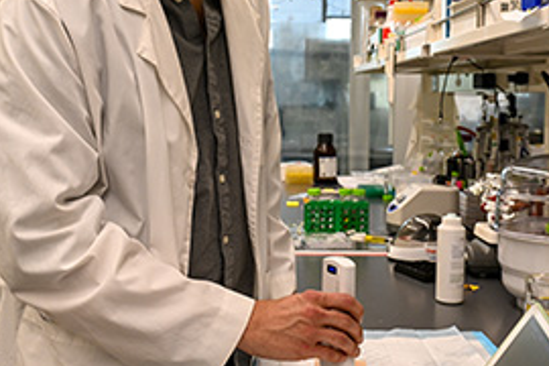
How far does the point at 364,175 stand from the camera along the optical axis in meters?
3.94

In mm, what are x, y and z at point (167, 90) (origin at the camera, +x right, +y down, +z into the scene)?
(-160, -139, 1159)

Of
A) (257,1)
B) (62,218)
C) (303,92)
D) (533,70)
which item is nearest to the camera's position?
(62,218)

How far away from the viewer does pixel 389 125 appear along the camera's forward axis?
507 centimetres

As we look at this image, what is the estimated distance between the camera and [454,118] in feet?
12.2

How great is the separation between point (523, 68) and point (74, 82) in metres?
2.03

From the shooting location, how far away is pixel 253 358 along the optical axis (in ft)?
4.20

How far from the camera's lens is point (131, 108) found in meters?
1.13

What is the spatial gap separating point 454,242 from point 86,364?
78 centimetres

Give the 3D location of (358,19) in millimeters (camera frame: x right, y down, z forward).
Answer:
(566, -1101, 5189)

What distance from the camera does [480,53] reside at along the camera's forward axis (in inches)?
87.4

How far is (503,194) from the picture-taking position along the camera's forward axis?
190 centimetres

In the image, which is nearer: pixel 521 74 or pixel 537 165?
pixel 537 165

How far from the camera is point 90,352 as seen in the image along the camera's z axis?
1.11m

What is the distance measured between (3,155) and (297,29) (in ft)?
14.4

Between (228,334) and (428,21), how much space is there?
1.32 m

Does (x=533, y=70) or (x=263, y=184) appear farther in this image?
(x=533, y=70)

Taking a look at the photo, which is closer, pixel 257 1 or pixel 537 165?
pixel 257 1

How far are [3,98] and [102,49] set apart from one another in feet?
0.52

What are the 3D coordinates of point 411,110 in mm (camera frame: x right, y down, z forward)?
(748, -396, 4243)

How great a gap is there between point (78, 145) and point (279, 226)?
49cm

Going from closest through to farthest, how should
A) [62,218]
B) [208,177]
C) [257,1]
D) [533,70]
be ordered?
[62,218], [208,177], [257,1], [533,70]

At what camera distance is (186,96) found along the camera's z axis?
1.19m
